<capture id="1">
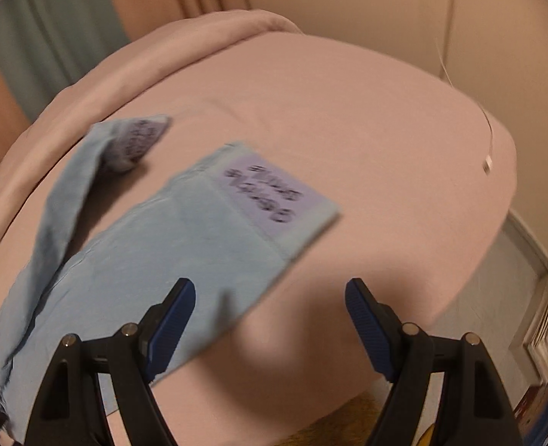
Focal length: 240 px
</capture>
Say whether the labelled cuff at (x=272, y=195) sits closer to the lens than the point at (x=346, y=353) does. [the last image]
No

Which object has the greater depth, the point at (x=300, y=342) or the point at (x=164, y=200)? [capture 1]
point at (x=164, y=200)

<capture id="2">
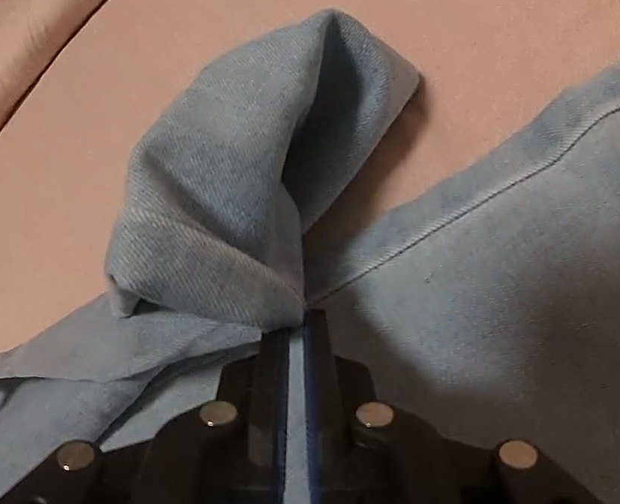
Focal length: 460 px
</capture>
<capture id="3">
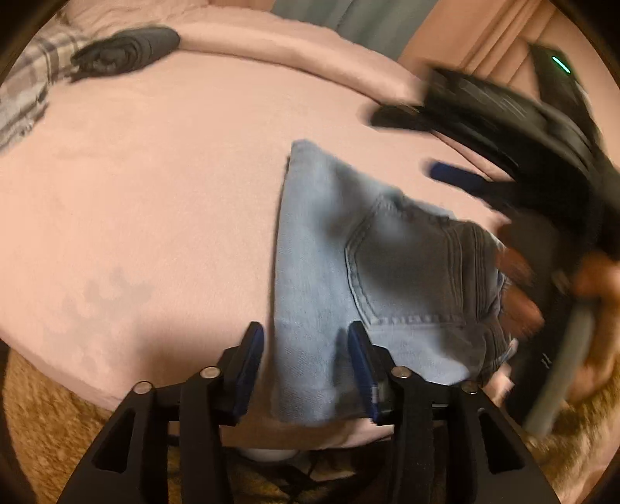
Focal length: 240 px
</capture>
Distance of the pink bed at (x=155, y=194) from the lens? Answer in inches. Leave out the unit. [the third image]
6.1

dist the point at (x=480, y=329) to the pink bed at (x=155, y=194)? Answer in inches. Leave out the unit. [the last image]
10.7

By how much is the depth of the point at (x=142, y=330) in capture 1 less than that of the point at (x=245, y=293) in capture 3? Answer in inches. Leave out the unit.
3.0

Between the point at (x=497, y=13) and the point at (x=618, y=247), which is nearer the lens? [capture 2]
point at (x=618, y=247)

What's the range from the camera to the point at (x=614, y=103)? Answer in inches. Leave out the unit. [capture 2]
4.5

